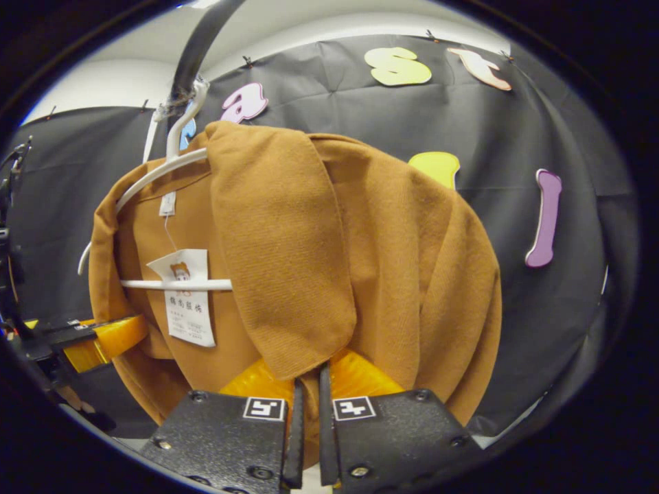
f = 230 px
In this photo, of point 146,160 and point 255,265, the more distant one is point 146,160.
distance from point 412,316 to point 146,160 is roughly 123cm
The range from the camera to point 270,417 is 5cm.
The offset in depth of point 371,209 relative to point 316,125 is -42cm.
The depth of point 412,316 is 9cm.
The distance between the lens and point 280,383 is 8cm.
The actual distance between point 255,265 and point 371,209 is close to 6cm.
